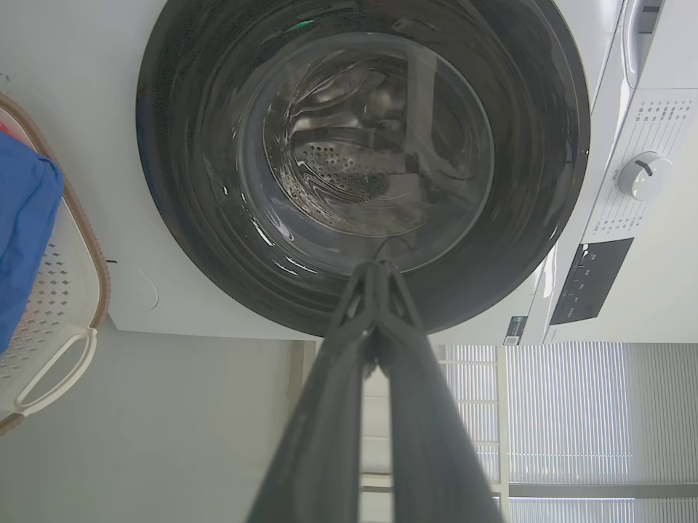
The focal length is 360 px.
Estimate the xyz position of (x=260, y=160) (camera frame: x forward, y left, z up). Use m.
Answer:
(0.471, 0.114, 0.131)

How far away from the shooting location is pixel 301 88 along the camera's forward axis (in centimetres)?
41.6

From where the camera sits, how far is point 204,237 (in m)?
0.464

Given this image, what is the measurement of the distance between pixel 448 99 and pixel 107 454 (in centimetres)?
84.0

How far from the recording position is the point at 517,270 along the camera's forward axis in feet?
1.417

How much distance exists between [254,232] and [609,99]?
444 millimetres

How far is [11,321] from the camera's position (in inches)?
15.76

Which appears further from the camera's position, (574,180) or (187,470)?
(187,470)

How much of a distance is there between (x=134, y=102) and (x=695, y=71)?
62.4 centimetres

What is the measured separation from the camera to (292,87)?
0.414 m

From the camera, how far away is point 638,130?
0.367m

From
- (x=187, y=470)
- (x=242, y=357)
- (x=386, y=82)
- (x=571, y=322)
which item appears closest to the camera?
(x=386, y=82)

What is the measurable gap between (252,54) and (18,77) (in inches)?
11.73

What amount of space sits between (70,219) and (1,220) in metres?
0.076

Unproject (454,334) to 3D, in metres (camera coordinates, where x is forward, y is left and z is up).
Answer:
(0.558, -0.166, -0.116)

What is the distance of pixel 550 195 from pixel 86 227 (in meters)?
0.546

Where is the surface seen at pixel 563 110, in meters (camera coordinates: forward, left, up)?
(0.329, -0.212, 0.150)

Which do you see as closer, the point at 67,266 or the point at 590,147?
the point at 590,147

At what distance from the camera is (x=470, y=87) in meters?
0.360

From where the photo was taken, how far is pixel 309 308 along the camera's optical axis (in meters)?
0.516

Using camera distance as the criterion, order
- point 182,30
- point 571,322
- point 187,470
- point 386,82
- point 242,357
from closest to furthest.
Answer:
point 182,30
point 386,82
point 571,322
point 187,470
point 242,357

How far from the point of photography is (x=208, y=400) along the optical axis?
105.0 centimetres
